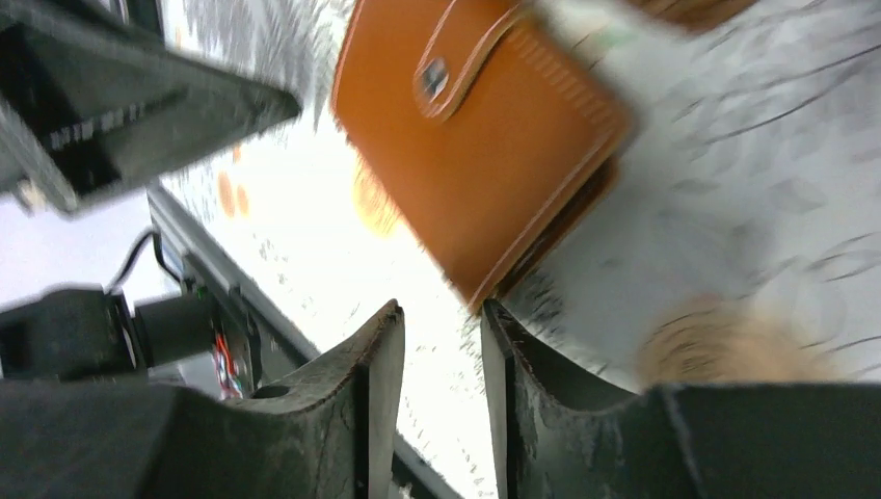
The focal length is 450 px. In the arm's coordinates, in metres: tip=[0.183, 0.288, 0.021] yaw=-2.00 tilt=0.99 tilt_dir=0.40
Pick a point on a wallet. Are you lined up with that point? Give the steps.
Wallet: pixel (481, 120)
Going straight down, the gripper lands at: (480, 297)
Offset right in the image ≈ 0.014 m
Offset up in the image ≈ 0.060 m
Image right, in the arm's axes = (cos(yaw), sin(yaw)) = (cos(-2.00), sin(-2.00)) = (-0.416, -0.909)
Image up, in the arm's axes = (-sin(yaw), cos(yaw)) = (0.909, -0.416)
Move = offset right × image right + offset up × image up = 0.014 × (-0.416, -0.909) + 0.060 × (0.909, -0.416) = (0.049, -0.038) m
New position = tip + move = (0.183, 0.288) + (0.049, -0.038) = (0.232, 0.250) m
Length of the move = √(0.049² + (-0.038)²) = 0.062 m
Lined up (within 0.02 m)? 0.062 ≥ 0.02, so no
